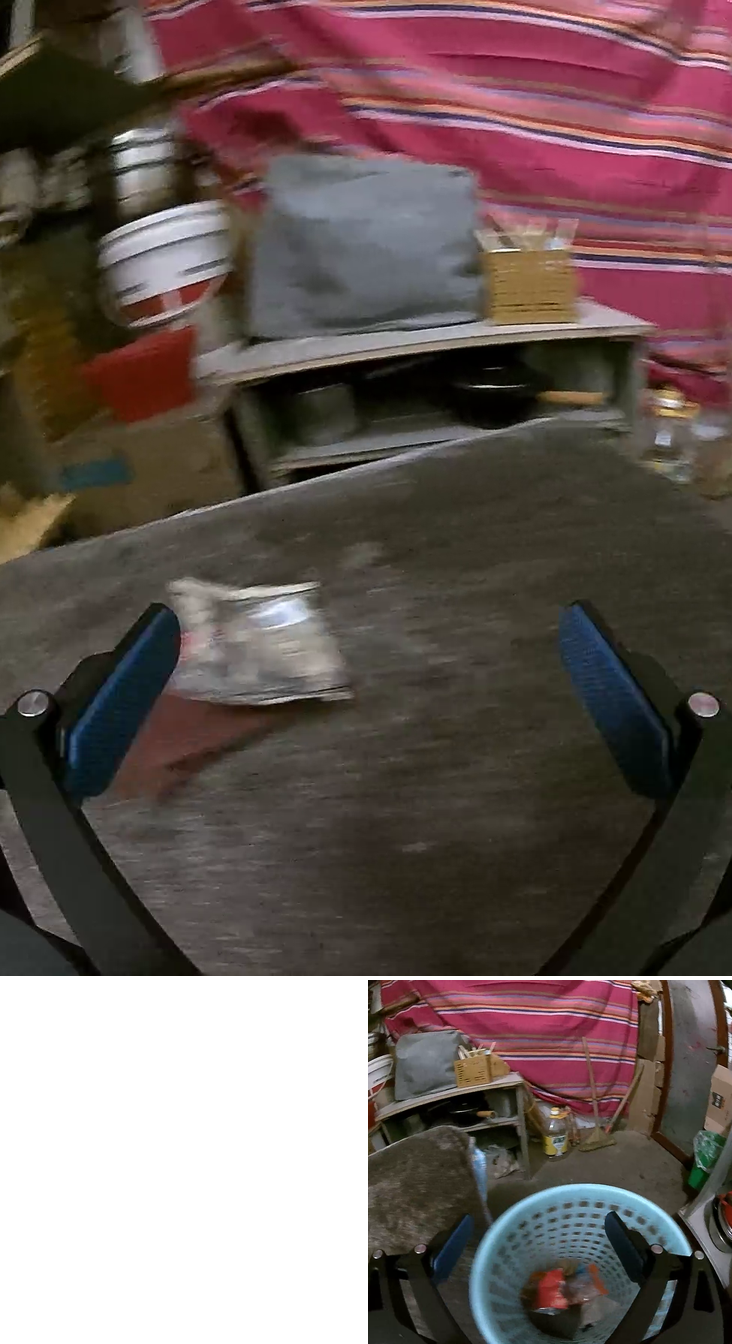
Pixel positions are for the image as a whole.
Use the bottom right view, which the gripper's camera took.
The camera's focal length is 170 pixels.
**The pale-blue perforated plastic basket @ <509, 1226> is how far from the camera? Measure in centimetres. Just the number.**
18.6

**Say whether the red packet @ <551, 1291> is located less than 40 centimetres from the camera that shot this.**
yes

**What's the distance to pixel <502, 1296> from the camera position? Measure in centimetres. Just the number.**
15.8

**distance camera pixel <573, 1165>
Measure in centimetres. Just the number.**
109.8

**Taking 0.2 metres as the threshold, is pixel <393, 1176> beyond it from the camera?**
yes

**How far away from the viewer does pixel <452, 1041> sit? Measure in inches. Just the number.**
21.4

